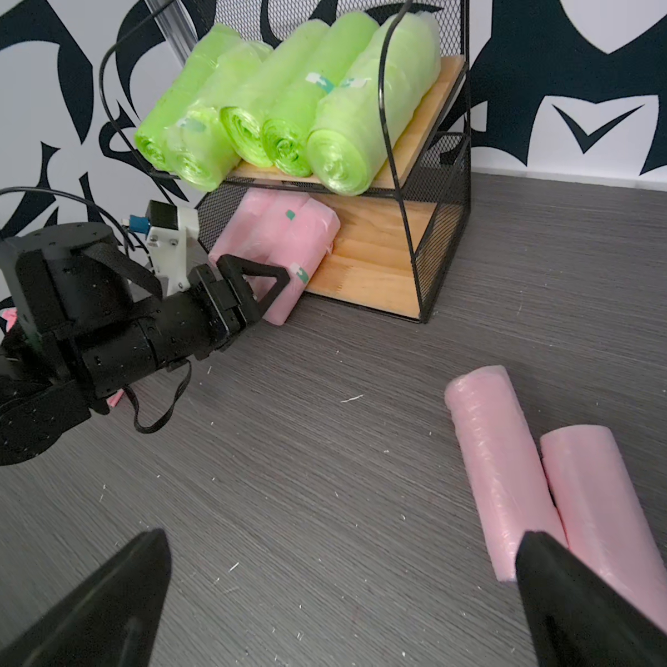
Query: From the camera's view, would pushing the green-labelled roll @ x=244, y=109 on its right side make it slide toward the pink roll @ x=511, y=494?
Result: no
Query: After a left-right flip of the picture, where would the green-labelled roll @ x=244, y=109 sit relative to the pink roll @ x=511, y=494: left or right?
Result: right
